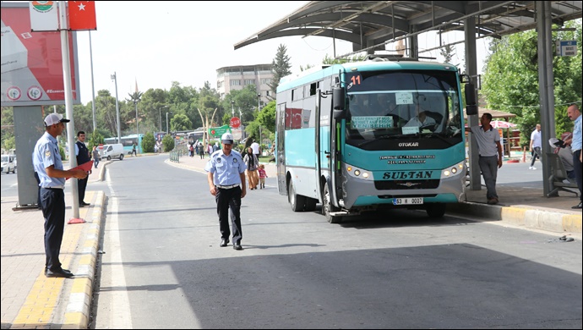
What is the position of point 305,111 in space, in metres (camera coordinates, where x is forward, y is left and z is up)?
(17.03, -0.32, 1.23)

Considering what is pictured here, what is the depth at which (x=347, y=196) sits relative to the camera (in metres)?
14.0

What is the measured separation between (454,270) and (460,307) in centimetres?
211

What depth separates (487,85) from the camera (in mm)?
69188

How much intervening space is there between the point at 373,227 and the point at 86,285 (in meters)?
7.02

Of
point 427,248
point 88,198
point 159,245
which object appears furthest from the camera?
point 88,198

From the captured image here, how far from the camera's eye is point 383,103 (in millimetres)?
14219

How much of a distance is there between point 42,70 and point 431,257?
43.3 ft

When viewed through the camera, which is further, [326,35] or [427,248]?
[326,35]

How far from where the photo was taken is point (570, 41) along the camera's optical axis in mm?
15641

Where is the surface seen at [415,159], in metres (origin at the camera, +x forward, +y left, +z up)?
(14.06, -2.33, 0.10)

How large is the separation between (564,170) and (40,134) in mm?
13569

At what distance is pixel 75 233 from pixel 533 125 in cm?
5198

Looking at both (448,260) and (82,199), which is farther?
(82,199)

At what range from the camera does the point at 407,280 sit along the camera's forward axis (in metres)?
8.38

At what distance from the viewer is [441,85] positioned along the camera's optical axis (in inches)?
568

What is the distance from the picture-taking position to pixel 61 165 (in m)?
9.05

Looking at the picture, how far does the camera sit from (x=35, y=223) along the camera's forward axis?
54.0ft

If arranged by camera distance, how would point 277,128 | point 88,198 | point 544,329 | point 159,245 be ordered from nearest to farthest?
point 544,329 < point 159,245 < point 277,128 < point 88,198

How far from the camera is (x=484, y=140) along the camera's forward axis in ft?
50.1

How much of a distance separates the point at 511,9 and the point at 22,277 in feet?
43.9

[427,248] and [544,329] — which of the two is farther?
[427,248]

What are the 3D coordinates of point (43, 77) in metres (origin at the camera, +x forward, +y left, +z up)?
(19.47, 6.48, 2.28)
